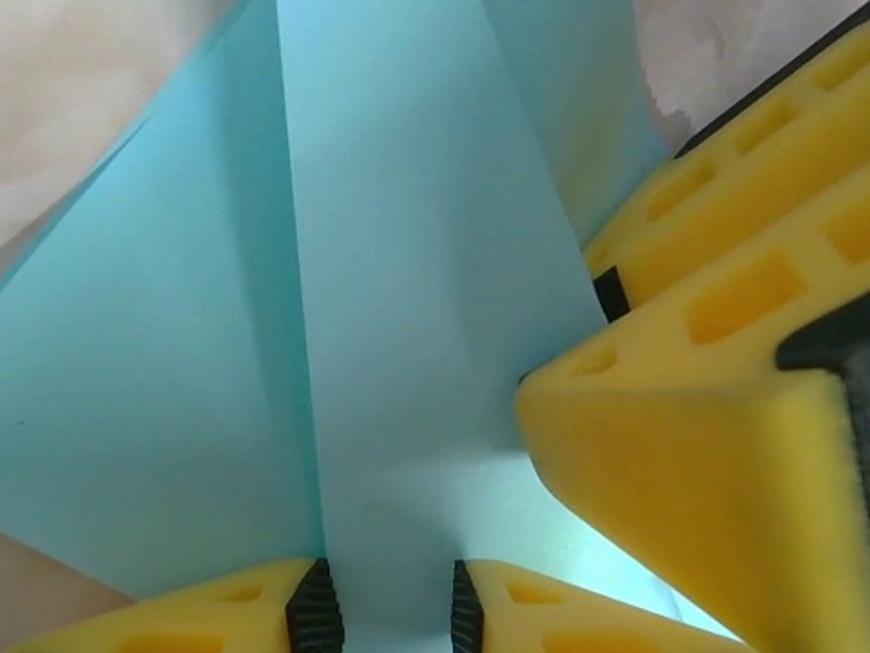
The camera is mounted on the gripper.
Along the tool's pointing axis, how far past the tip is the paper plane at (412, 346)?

approx. 10 mm

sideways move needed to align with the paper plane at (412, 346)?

3 mm to the right

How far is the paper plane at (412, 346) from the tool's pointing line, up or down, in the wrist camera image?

31 mm up

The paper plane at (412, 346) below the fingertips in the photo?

no

